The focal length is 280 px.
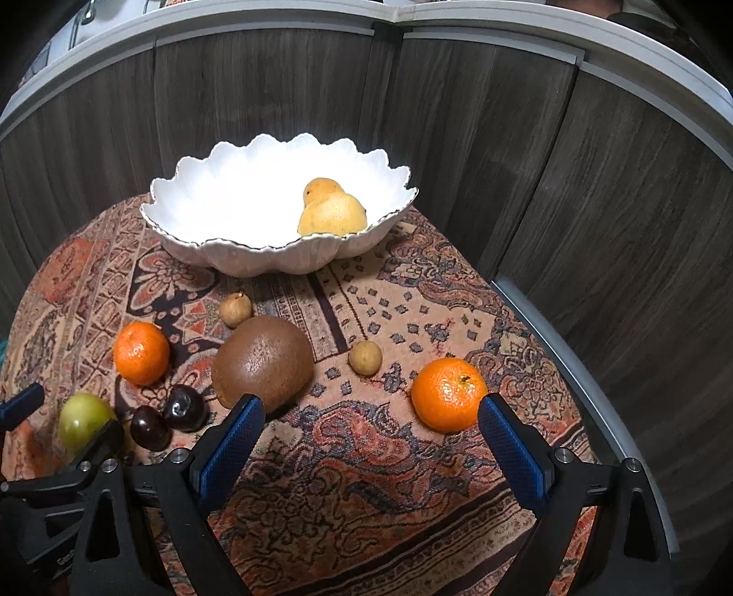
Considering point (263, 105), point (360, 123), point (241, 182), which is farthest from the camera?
point (360, 123)

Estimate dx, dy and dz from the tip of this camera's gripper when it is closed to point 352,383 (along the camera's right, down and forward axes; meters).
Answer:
(-0.013, 0.008, 0.054)

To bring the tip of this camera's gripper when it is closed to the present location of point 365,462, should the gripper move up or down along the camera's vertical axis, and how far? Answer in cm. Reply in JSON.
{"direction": "down", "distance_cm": 4.9}

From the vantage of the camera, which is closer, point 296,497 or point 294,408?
point 296,497

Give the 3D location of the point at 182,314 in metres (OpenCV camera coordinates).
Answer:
(-0.157, -0.001, 0.199)

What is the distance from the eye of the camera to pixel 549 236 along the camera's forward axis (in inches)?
11.14

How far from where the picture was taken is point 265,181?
328 millimetres

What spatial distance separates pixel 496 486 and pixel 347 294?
18.6cm

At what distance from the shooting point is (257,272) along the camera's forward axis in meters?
0.20

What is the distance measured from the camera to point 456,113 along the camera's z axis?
0.33 m

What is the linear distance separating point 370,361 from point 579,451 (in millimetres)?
173

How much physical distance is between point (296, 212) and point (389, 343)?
0.644 feet

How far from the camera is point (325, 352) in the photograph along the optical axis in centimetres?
19.6

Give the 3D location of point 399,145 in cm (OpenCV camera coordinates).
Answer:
(5.5, -32.7, 47.1)

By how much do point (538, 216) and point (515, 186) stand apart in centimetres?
4.8

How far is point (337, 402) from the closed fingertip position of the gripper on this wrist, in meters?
0.05

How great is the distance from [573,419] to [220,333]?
28.6 cm

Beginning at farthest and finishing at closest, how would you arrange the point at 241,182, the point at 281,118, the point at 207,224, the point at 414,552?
the point at 281,118 → the point at 241,182 → the point at 207,224 → the point at 414,552

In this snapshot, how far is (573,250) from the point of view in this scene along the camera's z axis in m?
0.26

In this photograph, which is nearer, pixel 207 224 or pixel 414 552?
pixel 414 552

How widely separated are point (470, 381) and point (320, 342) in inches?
4.21

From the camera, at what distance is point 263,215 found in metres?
0.29

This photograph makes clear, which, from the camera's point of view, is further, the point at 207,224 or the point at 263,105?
the point at 263,105

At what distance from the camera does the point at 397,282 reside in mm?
254

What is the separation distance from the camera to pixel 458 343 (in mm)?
213

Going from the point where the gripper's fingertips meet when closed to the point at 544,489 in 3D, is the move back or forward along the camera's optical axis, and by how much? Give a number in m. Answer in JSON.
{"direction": "back", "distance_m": 0.073}

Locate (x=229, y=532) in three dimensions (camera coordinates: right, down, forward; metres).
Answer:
(-0.077, 0.119, 0.107)
